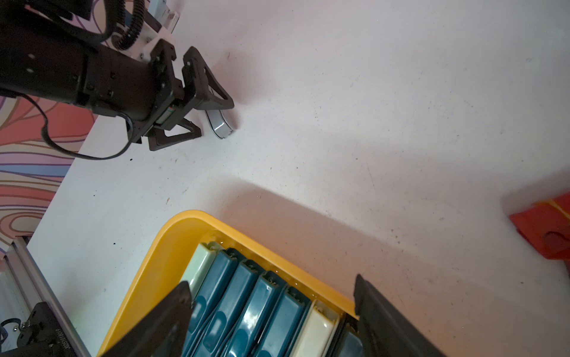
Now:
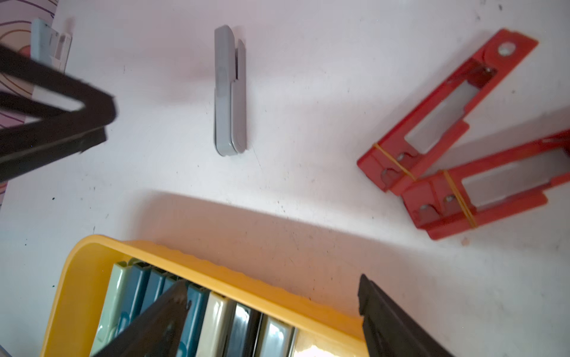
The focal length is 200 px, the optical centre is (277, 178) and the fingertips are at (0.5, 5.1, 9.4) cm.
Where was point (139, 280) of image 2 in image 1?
[224, 268]
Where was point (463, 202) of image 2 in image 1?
out of view
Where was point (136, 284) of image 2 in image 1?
[220, 271]
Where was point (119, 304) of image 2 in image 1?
[198, 287]
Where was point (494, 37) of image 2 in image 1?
out of view
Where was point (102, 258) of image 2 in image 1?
[191, 234]
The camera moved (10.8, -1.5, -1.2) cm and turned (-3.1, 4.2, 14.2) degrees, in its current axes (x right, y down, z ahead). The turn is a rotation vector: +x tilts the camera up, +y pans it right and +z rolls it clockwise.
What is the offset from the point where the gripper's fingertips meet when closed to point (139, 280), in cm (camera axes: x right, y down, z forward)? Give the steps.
Match in image 1: (224, 268)
Lens distortion: small
Without the rotation = (224, 268) rotated by (3.1, -4.2, -14.2) degrees = (232, 269)
Disparity in x = 232 - 139 = 93 px
Pixels from centre = 232 - 277 = -45 px
Depth = (focal length * move right - pixels from centre * move ahead) / disparity = (200 * 10.8 - (-45) * (-1.2)) / 93 = (2160 - 54) / 93 = 2106 / 93 = 22.6 cm
Right of the camera ≈ -15.6 cm
Down from the camera ≈ 10.8 cm
Offset = (right, down, depth) - fingertips = (-15.6, 10.8, 22.6) - (0.5, 5.1, 9.4) = (-16.1, 5.7, 13.2) cm
If I closed now, would that point be between the fingertips? no
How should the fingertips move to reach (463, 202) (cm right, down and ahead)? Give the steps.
Match in image 1: out of view, so can't triangulate
Depth by eye ≈ 15.7 cm
Right of the camera = (x - centre x) * depth / focal length = (463 - 277) * 15.7 / 200 = 14.6 cm
Down from the camera = (y - centre y) * depth / focal length = (202 - 178) * 15.7 / 200 = 1.9 cm
Offset = (right, down, depth) - fingertips = (14.6, 1.9, 15.7) - (0.5, 5.1, 9.4) = (14.1, -3.2, 6.3) cm
If I closed now, would that point be between the fingertips? no
